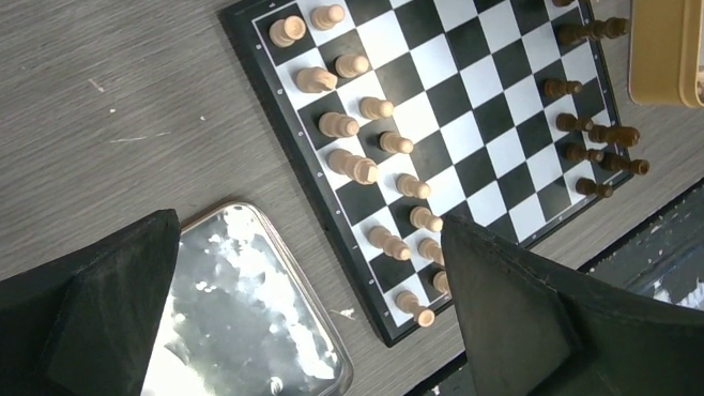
Prompt: To hold on to the dark brown pawn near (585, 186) for as long as possible while panning, which way should the camera go, right or left? Format: JSON
Response: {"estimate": "right"}

Prompt: Stitching this image onto the right end of a panorama, would the dark brown pawn sit nearer the stitch line than the far edge? Format: JSON
Response: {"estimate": "no"}

